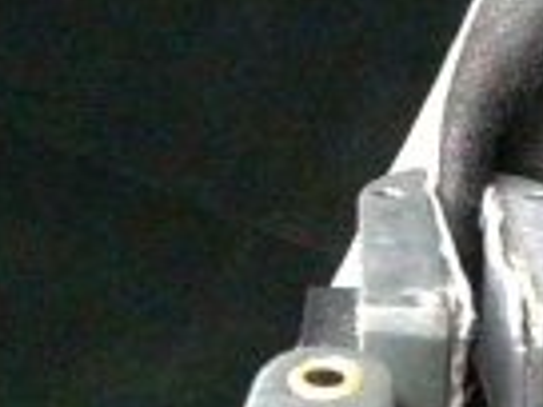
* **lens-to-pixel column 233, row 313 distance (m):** 1.4
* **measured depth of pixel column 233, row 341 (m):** 1.5
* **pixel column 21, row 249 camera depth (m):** 1.3
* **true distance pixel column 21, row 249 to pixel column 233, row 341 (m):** 0.4
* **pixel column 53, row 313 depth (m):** 1.3
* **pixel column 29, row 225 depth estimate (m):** 1.3
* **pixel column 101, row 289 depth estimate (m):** 1.3
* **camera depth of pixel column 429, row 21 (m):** 1.4
